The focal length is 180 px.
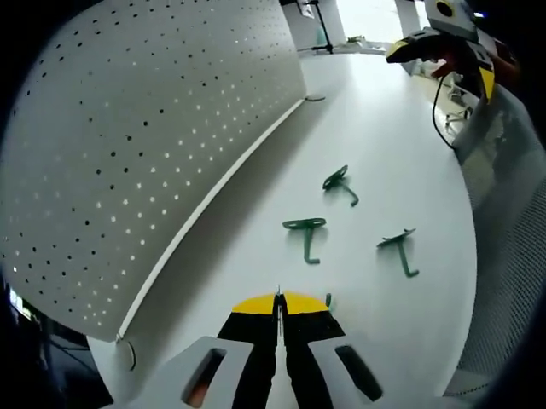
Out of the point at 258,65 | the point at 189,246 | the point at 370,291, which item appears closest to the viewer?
the point at 370,291

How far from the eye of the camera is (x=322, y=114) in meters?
0.352

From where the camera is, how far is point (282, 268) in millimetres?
173

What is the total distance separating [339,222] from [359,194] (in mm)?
47

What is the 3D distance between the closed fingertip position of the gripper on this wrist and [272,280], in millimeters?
48

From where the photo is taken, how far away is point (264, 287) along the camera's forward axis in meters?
0.166

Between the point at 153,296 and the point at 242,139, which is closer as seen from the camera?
the point at 153,296

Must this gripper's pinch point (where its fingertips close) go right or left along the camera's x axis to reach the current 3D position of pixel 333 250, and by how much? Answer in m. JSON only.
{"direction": "right", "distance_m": 0.059}

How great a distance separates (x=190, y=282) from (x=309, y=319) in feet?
0.569

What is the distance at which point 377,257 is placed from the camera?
0.150m

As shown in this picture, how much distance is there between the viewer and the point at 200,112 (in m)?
0.210

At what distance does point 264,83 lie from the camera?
0.297m

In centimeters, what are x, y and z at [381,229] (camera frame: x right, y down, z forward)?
(11.0, 2.2, 16.5)

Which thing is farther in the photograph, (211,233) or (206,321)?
(211,233)

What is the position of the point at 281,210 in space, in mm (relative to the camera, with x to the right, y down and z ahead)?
(6, 2, 220)

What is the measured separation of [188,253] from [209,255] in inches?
1.49

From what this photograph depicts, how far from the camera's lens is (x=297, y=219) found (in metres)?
0.205

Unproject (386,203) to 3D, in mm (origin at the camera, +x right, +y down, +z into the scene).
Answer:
(126, -6, 182)

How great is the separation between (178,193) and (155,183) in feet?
0.128

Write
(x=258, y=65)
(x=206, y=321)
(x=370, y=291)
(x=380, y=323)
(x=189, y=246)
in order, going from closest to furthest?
(x=380, y=323) < (x=370, y=291) < (x=206, y=321) < (x=189, y=246) < (x=258, y=65)

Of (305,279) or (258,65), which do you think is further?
(258,65)

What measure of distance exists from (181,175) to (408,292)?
29.1 centimetres

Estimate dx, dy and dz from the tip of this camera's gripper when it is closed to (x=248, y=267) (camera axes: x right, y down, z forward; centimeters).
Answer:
(-2.7, 1.2, 6.0)

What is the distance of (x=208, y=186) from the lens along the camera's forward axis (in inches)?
10.33

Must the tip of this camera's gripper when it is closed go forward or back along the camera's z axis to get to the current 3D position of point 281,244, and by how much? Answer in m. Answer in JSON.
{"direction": "forward", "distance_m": 0.067}

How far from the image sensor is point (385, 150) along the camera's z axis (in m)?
0.233

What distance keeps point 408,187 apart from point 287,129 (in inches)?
10.00
